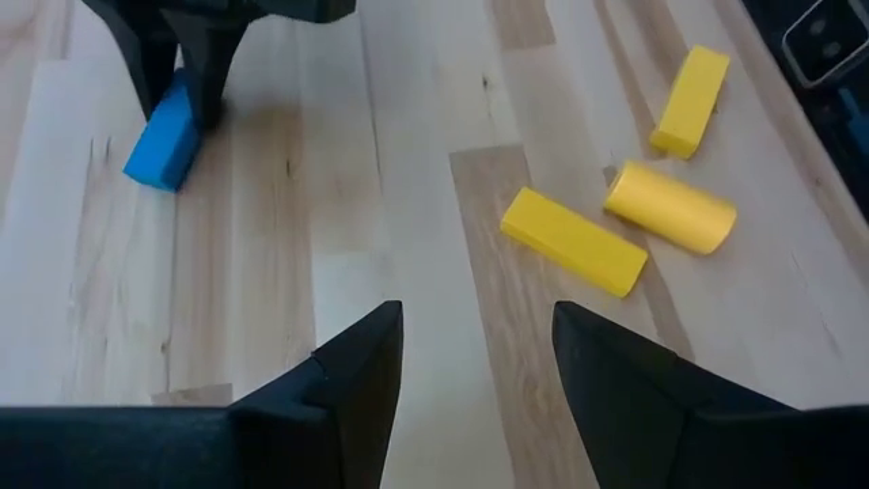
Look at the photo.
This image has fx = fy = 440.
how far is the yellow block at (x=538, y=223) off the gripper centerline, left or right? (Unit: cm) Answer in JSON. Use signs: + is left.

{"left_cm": -4.3}

